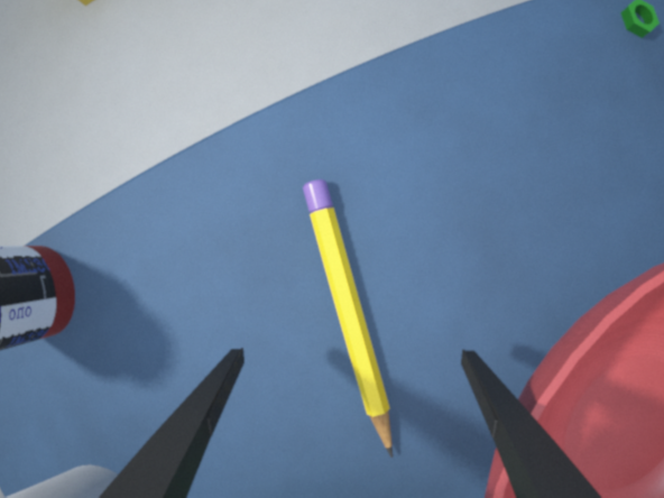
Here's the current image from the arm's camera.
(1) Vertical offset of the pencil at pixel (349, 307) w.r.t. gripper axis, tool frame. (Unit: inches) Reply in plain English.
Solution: Nudge it 0.2 inches up.
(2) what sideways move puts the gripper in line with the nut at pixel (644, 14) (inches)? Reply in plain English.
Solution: That's 5.6 inches right.
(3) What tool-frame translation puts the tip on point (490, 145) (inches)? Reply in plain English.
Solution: 2.2 inches right, 2.6 inches up and 2.0 inches forward in the gripper frame.
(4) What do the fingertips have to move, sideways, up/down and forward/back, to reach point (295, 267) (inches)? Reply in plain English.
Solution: 0.9 inches left, 0.7 inches up and 1.7 inches forward in the hand's frame.
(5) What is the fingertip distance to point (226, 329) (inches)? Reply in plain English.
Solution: Point (226, 329) is 2.6 inches away.
